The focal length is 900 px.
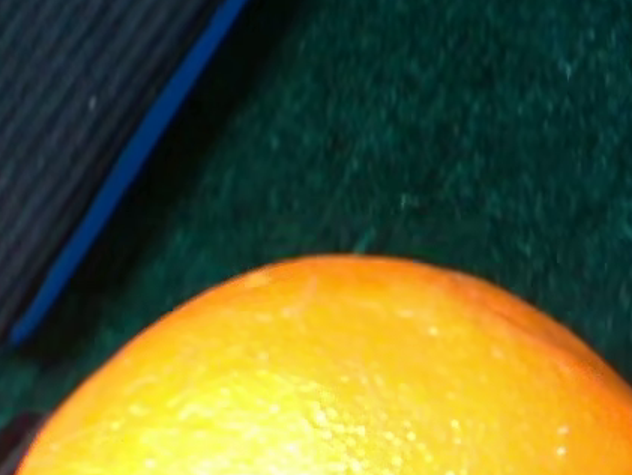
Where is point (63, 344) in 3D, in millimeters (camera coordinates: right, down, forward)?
(-54, 23, 193)

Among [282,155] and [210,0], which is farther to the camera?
[282,155]

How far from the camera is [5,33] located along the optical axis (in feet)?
0.531

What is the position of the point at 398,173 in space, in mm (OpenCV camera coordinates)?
(17, -13, 185)

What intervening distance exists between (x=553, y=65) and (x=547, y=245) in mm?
36

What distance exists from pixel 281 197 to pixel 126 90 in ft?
0.131

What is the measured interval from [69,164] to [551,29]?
97 millimetres

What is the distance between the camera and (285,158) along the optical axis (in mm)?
187

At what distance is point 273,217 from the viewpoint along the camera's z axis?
0.188 metres

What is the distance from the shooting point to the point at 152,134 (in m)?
0.177

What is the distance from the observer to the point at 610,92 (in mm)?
181

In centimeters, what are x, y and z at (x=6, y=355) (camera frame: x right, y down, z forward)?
(-6.6, 2.5, 19.3)

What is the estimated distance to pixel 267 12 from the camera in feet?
0.612

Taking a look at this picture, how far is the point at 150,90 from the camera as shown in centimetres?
16.6

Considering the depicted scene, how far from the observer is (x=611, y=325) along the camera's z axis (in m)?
0.182

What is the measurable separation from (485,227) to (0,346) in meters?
0.098

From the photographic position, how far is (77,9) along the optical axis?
16.1cm

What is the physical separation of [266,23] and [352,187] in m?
0.038

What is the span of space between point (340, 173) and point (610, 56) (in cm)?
5.8
